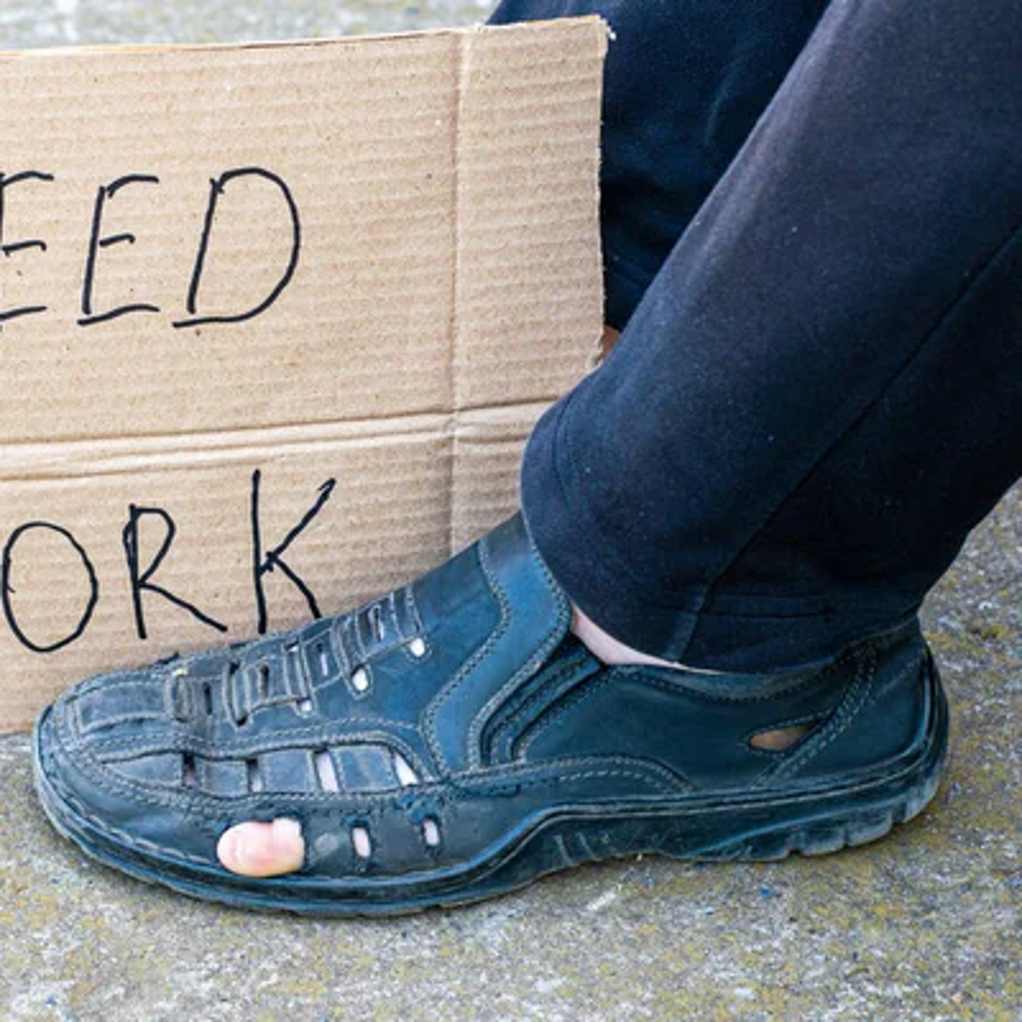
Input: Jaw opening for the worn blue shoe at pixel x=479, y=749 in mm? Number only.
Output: 113
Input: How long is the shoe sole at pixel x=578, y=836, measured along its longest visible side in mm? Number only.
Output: 281
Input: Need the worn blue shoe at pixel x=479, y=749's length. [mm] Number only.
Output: 289
